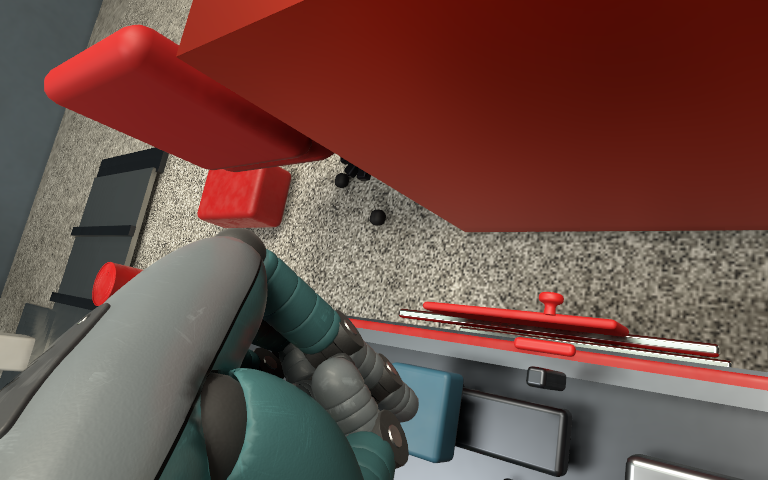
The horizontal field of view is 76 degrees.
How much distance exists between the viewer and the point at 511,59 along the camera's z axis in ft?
2.141

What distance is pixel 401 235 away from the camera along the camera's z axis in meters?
1.708

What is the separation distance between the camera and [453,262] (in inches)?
61.03

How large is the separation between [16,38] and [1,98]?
0.550 meters

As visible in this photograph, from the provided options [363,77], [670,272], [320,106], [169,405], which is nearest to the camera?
[169,405]

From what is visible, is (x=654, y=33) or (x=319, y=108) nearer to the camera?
(x=654, y=33)

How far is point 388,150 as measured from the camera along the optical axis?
102.4 centimetres

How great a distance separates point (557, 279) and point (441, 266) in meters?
0.374

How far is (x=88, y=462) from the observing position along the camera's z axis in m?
0.069

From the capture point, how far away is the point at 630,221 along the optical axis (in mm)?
1186

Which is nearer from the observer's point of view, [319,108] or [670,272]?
[319,108]

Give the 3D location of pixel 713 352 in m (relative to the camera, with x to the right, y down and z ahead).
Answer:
(0.362, 0.124, 0.540)

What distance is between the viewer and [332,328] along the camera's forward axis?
6.16 inches

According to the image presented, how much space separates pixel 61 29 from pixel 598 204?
5165 millimetres

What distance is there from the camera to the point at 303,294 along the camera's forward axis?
15.0 cm

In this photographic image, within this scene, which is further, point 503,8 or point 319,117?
point 319,117

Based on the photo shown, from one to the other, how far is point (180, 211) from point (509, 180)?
214.2 cm

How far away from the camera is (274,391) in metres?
0.098

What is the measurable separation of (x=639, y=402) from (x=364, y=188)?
153.4 centimetres

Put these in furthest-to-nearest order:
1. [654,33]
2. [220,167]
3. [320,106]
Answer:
[220,167] → [320,106] → [654,33]

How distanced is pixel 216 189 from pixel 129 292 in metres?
2.205

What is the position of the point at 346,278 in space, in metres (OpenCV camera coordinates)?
(-0.138, 0.142, 1.809)

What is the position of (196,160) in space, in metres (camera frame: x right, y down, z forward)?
(-0.524, -0.222, 1.371)
